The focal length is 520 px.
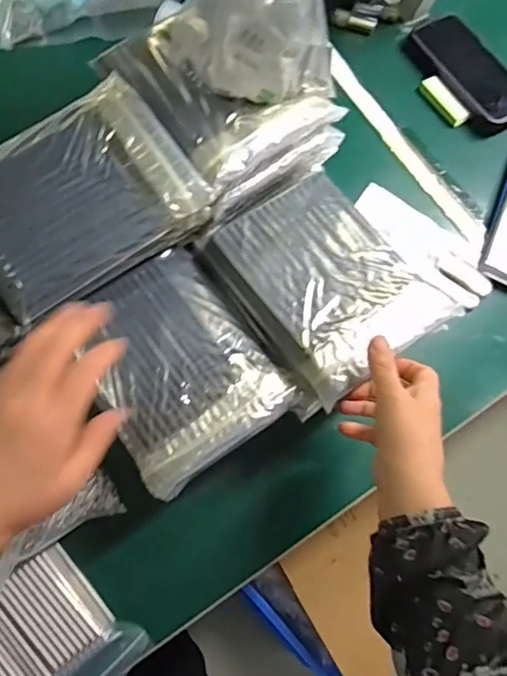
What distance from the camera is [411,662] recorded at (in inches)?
13.58

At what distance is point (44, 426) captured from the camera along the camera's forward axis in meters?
0.27

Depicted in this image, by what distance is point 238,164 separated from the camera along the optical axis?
455 millimetres

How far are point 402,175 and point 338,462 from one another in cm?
35.5

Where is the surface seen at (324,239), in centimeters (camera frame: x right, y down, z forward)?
(5.8, -8.4, 48.4)

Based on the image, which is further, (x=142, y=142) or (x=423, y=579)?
(x=142, y=142)

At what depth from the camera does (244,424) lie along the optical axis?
0.43 metres

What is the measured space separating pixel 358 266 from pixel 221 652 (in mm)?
943

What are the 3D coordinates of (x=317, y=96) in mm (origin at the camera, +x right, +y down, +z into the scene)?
(51, -212, 494)

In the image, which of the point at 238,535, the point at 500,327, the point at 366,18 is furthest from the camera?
the point at 366,18

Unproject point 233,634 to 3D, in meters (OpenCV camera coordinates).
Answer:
(-0.049, 0.630, 1.067)

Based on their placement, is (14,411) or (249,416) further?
(249,416)

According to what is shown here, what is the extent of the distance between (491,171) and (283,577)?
740mm

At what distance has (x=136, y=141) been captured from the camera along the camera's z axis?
1.444 feet

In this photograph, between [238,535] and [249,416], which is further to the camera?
[238,535]

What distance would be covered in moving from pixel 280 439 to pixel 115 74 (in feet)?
1.23

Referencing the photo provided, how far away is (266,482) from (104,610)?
0.19 m

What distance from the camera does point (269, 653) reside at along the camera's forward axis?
105.8cm

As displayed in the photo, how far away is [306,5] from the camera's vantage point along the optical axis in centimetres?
41.4

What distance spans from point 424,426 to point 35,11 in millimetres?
641

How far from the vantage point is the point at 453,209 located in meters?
0.68

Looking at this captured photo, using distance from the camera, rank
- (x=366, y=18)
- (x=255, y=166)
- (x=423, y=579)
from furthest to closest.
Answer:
(x=366, y=18)
(x=255, y=166)
(x=423, y=579)

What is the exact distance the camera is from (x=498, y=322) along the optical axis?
2.039 feet
